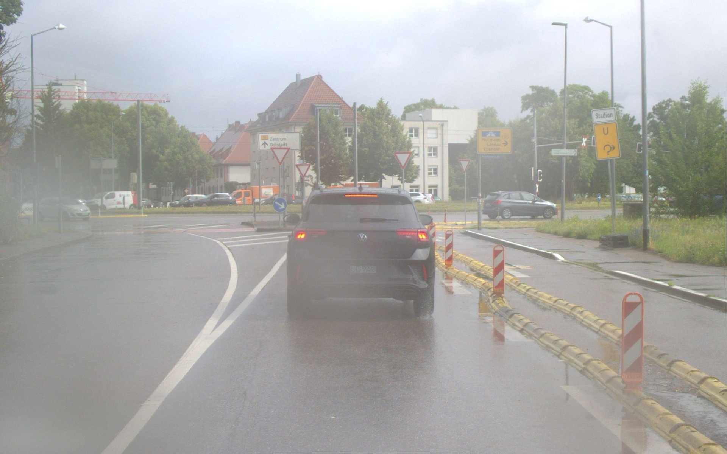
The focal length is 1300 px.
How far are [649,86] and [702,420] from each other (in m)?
24.7

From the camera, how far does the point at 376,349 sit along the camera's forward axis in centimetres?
1464

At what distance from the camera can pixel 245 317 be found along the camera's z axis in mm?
14669

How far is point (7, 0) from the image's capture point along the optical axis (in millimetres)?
54058

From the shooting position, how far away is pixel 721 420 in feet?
28.7

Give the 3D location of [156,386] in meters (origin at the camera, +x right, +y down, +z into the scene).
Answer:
(-1.61, 1.28, 10.21)

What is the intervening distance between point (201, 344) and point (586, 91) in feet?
69.5

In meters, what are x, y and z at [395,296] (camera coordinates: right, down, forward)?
(0.39, 0.84, 14.76)

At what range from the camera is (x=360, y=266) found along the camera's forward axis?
1465cm

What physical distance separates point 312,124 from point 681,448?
48.9 metres

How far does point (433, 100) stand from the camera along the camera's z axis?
5206 cm

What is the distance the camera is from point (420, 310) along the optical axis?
1477cm

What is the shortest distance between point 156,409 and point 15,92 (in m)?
40.8

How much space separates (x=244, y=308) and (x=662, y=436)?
28.7ft

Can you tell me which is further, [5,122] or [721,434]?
[5,122]

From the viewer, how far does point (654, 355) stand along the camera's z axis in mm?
9416

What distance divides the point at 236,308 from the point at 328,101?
131 feet

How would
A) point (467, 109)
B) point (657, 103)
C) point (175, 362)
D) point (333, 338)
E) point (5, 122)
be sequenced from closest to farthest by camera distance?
point (175, 362)
point (333, 338)
point (657, 103)
point (5, 122)
point (467, 109)

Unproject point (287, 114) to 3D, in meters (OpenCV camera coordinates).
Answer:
(-3.17, -4.65, 55.98)

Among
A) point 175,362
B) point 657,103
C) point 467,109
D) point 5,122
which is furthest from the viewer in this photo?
point 467,109

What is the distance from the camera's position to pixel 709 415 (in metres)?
9.06

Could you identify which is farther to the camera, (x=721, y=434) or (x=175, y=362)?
(x=175, y=362)

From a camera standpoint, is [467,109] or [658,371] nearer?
[658,371]
